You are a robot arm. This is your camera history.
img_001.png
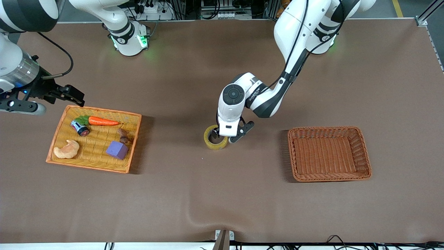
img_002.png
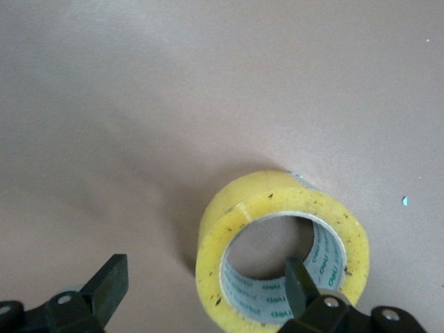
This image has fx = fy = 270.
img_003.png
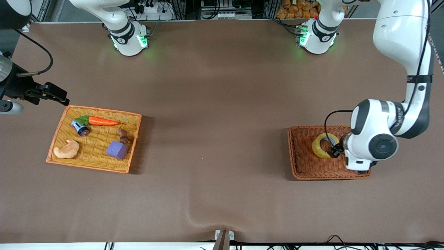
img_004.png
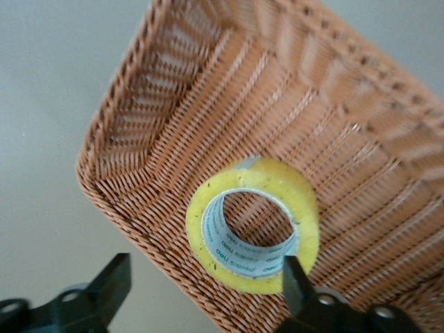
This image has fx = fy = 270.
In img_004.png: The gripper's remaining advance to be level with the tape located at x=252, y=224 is 5 inches.
